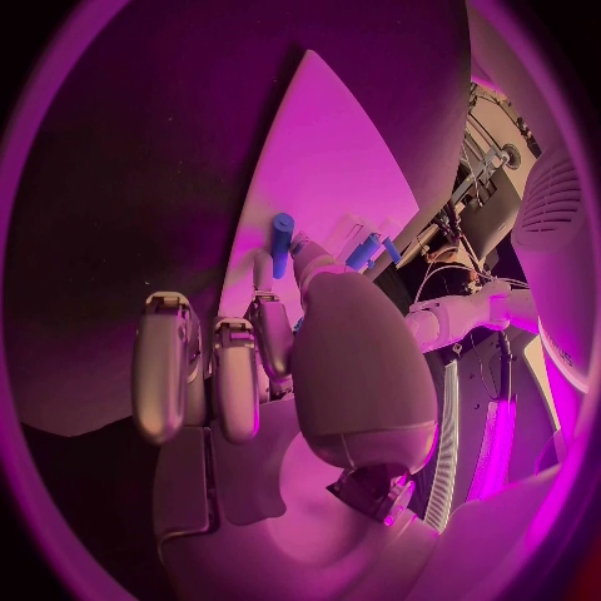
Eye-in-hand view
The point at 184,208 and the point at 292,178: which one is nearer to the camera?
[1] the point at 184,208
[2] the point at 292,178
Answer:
[1]
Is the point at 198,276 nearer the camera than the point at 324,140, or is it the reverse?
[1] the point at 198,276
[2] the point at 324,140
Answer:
[2]
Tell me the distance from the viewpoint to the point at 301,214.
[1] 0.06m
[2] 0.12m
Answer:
[2]
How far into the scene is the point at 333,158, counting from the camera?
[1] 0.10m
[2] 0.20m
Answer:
[1]
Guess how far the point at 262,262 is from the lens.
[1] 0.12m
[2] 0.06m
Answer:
[1]
